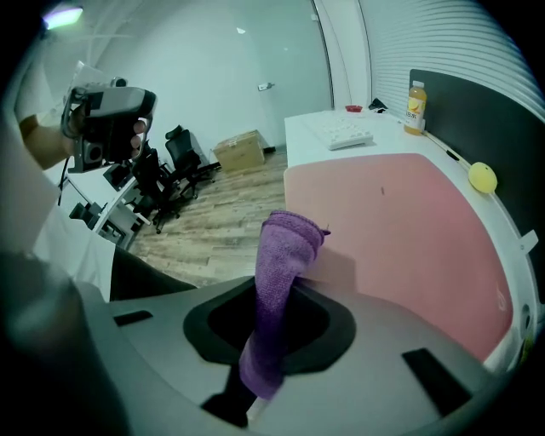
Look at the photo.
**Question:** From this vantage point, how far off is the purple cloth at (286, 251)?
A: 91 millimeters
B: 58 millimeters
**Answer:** A: 91 millimeters

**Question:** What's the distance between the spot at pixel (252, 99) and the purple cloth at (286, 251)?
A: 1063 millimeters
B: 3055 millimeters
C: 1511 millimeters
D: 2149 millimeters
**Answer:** D: 2149 millimeters

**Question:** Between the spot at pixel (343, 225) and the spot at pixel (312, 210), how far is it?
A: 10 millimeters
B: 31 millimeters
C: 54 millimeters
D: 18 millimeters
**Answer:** C: 54 millimeters

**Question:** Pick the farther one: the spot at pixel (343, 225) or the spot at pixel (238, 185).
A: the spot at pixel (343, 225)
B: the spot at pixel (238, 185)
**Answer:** B: the spot at pixel (238, 185)

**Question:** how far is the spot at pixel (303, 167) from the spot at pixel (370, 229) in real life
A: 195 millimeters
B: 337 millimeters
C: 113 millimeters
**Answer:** A: 195 millimeters

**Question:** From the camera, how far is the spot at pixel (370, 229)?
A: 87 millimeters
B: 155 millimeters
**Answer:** B: 155 millimeters

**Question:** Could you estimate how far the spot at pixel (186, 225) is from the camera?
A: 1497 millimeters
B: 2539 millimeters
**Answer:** A: 1497 millimeters

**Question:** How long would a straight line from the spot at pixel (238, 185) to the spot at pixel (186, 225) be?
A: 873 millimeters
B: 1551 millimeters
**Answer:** A: 873 millimeters

